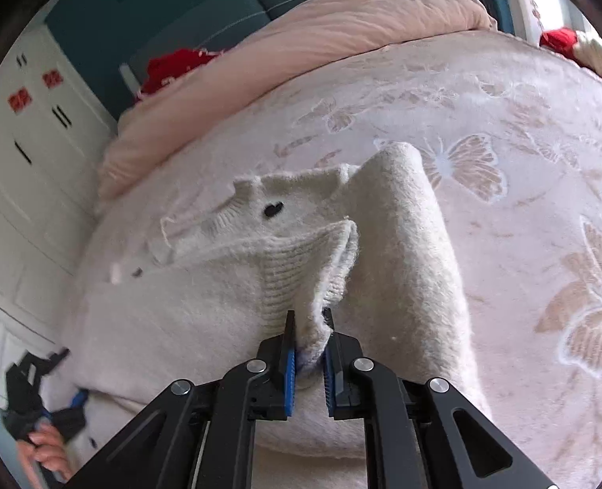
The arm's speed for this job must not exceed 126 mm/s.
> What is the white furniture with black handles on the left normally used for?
Storing clothes and household items
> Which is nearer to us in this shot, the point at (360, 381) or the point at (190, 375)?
The point at (360, 381) is nearer.
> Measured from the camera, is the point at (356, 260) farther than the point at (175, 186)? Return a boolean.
False
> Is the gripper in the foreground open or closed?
The gripper is mostly closed, with fabric pinched between its jaws.
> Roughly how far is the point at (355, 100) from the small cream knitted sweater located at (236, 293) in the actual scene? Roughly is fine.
They're about 30 cm apart.
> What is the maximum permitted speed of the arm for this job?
126 mm/s
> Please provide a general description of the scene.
A cream knitted garment with a small dark heart on it lies on a bed with a pale pink, butterfly-patterned cover. A black gripper is in the foreground, and part of a similar black device and a hand are visible at the lower left. White cabinets, a teal wall and red items appear in the background.
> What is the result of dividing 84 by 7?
Dividing 84 by 7 gives 12.
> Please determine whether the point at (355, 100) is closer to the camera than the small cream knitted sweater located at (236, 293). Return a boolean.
False
